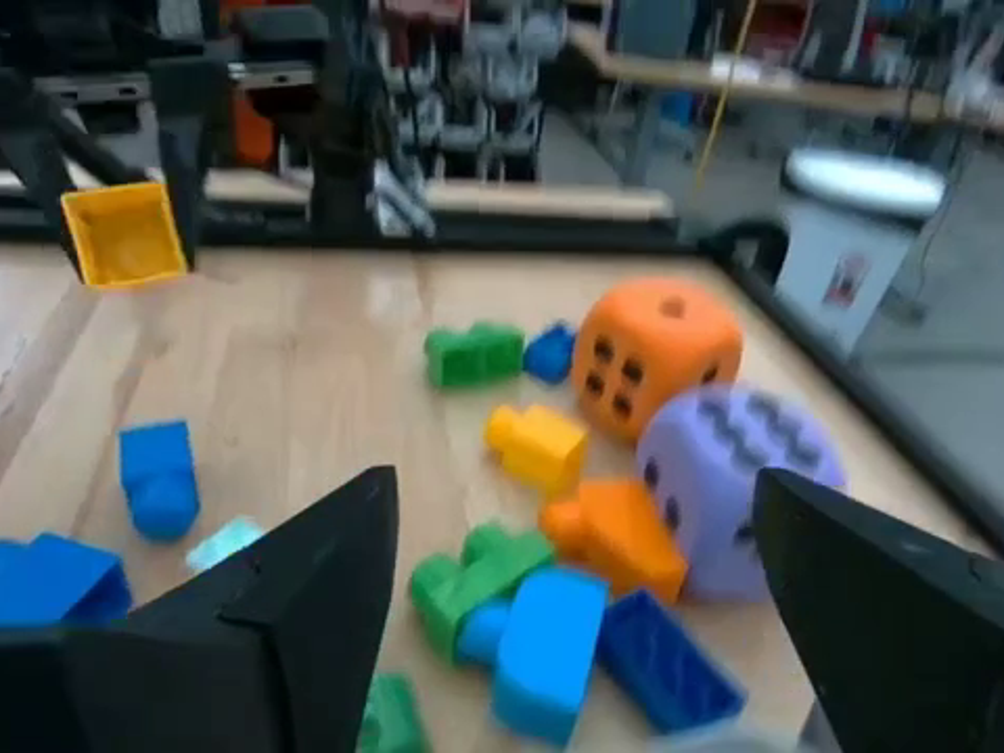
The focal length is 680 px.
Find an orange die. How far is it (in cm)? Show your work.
Position in the image: (659, 335)
Opposite edges: (578, 391), (720, 306)
Apparent span = √((720 - 578)² + (391 - 306)²) = 165 px
Physical span ≈ 10.4 cm
Distance from the camera = focal length × physical span / apparent span = 680 × 10.4 / 165 = 42.9 cm
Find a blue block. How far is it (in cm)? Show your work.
Position in the image: (676, 687)
Opposite edges: (634, 698), (693, 642)
Apparent span = √((693 - 634)² + (698 - 642)²) = 81 px
Physical span ≈ 3.5 cm
Distance from the camera = focal length × physical span / apparent span = 680 × 3.5 / 81 = 29.4 cm
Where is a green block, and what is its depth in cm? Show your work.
Position in the image: (454, 586)
Opposite edges: (424, 625), (511, 535)
Apparent span = √((511 - 424)² + (625 - 535)²) = 125 px
Physical span ≈ 5.5 cm
Distance from the camera = focal length × physical span / apparent span = 680 × 5.5 / 125 = 29.9 cm
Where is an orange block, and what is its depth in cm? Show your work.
Position in the image: (603, 526)
Opposite edges: (580, 487), (641, 587)
Apparent span = √((641 - 580)² + (587 - 487)²) = 117 px
Physical span ≈ 5.8 cm
Distance from the camera = focal length × physical span / apparent span = 680 × 5.8 / 117 = 33.7 cm
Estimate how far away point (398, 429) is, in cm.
41.6
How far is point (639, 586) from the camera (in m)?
0.313
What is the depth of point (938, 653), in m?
0.066
